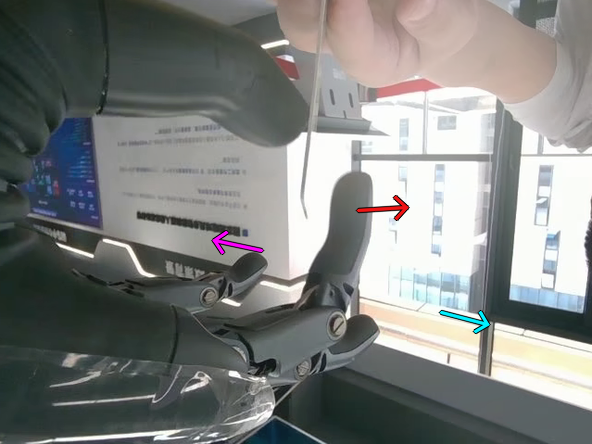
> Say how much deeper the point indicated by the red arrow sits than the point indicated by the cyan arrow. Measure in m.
0.58 m
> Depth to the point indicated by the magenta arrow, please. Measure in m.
3.87 m
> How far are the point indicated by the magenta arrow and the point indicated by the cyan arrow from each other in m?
2.56 m
